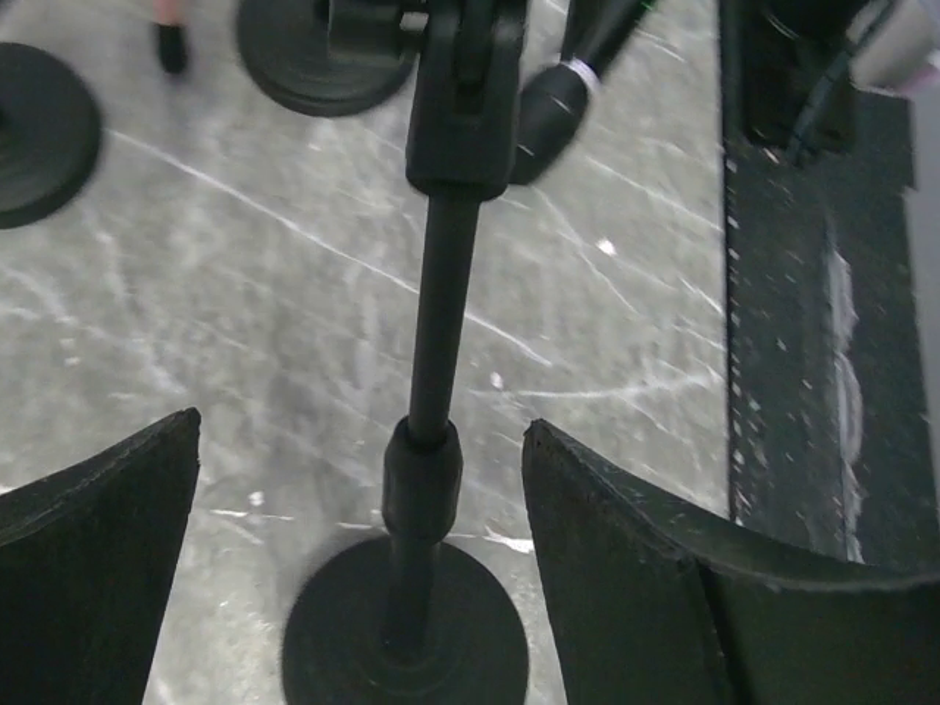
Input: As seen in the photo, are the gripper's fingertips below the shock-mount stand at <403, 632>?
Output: no
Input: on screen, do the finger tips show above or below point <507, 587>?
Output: above
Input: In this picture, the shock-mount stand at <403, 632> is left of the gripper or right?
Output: right
